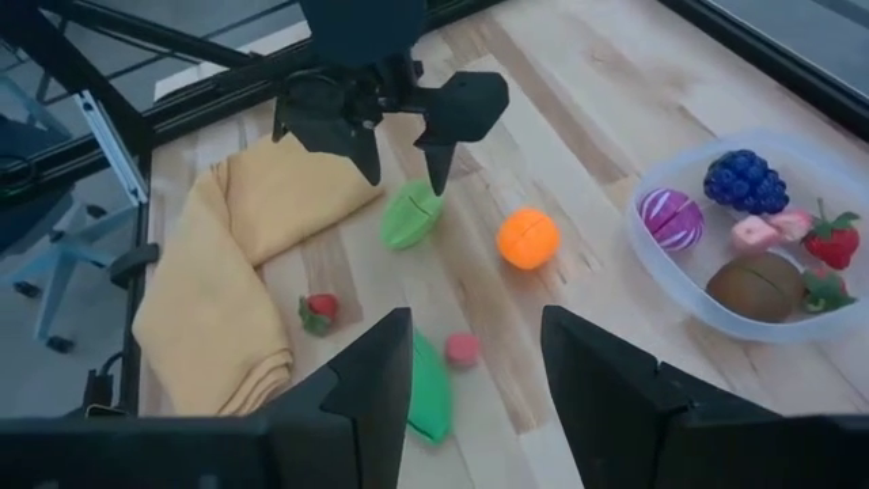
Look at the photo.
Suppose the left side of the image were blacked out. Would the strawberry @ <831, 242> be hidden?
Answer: no
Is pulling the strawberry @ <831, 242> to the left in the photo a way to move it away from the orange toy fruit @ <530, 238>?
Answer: no
